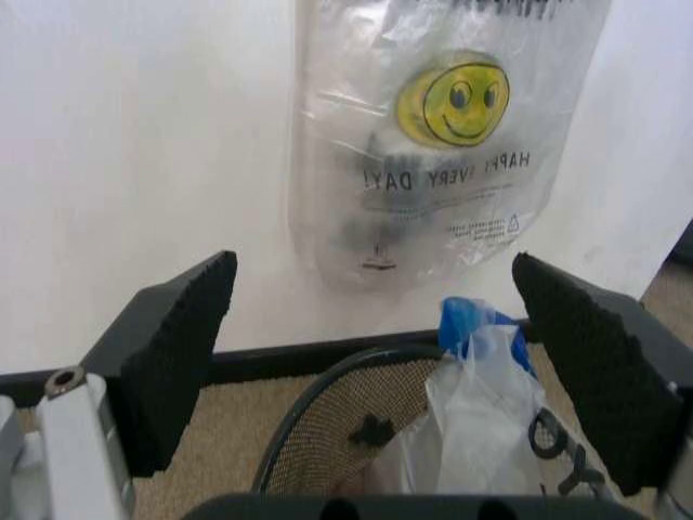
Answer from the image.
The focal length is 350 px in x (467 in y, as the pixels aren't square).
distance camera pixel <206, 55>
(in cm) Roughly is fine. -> 33 cm
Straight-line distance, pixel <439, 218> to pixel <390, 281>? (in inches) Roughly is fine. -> 3 in
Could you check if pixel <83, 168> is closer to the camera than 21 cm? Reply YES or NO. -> NO
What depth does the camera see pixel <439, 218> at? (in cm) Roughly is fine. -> 40 cm
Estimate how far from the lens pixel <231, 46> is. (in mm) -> 327 mm
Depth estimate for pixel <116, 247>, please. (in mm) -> 404 mm
